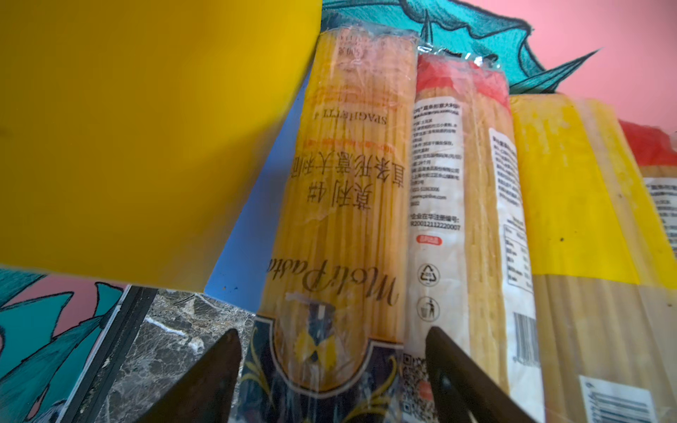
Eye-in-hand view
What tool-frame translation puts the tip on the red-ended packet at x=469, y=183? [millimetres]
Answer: Right 78 mm; up 38 mm; forward 63 mm
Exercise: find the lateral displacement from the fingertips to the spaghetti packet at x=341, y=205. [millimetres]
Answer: Right 4 mm
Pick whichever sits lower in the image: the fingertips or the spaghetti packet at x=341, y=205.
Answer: The fingertips
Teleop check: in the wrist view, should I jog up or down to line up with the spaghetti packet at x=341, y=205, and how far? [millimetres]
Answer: Up 35 mm
